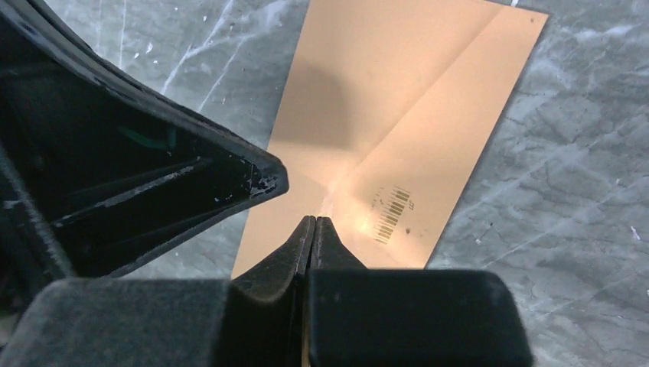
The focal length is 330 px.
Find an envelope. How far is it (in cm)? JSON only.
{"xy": [406, 68], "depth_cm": 16.4}
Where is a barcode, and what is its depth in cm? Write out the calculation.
Pixel: (395, 204)
Edges: (376, 240), (402, 190)
Size in pixels = √((402 − 376)² + (240 − 190)²) = 56 px
Physical size ≈ 3.2 cm
Depth = focal length × physical size ÷ size in pixels = 330 × 3.2 ÷ 56 = 18.9 cm
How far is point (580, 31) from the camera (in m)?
0.139
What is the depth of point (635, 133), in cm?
13.9
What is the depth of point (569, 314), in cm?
16.1
